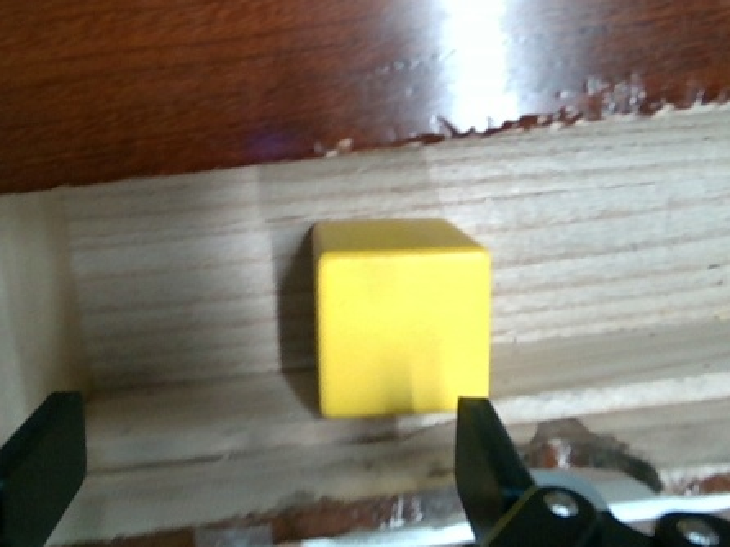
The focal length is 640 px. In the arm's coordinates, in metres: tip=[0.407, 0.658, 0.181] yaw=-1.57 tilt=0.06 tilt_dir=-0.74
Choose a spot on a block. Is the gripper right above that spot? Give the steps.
Block: pixel (400, 320)
Going straight down, the gripper lands at: (279, 335)
Offset right in the picture ~ 0.035 m
Offset up in the picture ~ 0.019 m
Picture right, in the arm's axes = (cos(yaw), sin(yaw)) = (cos(-1.57), sin(-1.57)) = (0.001, -1.000)
Picture up, in the arm's axes = (-sin(yaw), cos(yaw)) = (1.000, 0.001)
Move = offset right * picture right + offset up * picture up = 0.035 * (0.001, -1.000) + 0.019 * (1.000, 0.001) = (0.019, -0.035) m
New position = tip + move = (0.407, 0.658) + (0.019, -0.035) = (0.426, 0.623) m
Length of the move = sqrt(0.019**2 + (-0.035)**2) = 0.040 m
Lined up (within 0.02 m)? 0.040 >= 0.02, so no
